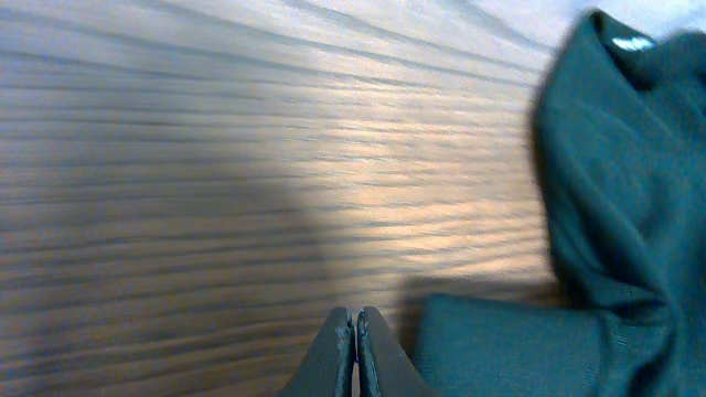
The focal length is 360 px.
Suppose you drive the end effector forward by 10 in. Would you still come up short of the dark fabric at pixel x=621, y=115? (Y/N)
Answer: N
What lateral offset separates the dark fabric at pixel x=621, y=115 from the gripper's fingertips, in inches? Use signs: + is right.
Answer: +5.8
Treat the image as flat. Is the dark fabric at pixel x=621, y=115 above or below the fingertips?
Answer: above
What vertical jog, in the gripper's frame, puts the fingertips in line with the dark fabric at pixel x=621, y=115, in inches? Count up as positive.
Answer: +1.1
